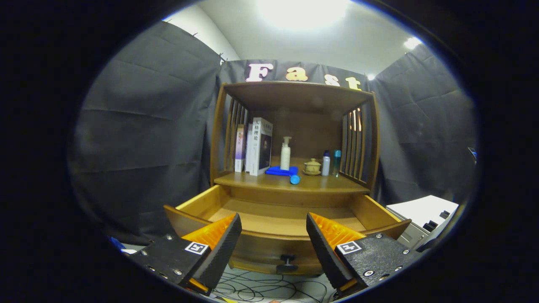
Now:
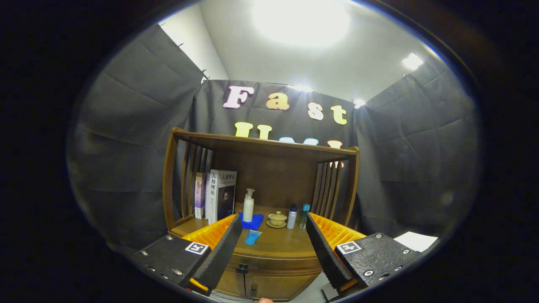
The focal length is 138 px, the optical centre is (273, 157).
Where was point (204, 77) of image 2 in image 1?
[222, 60]
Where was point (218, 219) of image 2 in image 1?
[260, 165]
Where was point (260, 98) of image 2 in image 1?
[279, 72]
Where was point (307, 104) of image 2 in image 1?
[323, 76]
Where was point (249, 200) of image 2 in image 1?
[286, 148]
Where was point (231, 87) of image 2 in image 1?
[251, 65]
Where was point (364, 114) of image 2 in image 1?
[377, 85]
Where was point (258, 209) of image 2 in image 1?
[293, 160]
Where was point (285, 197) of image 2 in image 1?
[317, 148]
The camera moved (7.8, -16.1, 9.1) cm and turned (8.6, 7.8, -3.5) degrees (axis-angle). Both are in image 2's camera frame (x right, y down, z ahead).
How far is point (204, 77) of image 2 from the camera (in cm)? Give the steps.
Same point in image 1: (222, 60)
Lens distortion: too large to triangulate
Estimated depth ≈ 117.5 cm
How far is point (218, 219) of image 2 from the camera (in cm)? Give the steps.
Same point in image 1: (260, 165)
Lens distortion: too large to triangulate
Estimated depth ≈ 45.8 cm
